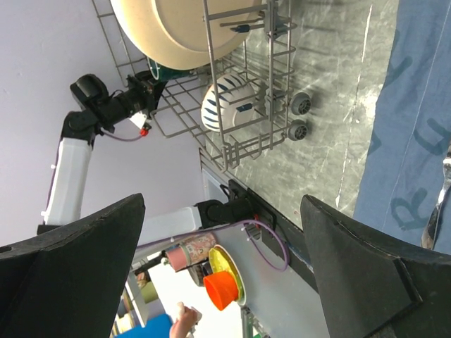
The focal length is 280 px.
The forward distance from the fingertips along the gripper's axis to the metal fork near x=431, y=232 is 70 mm.
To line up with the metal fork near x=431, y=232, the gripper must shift right.
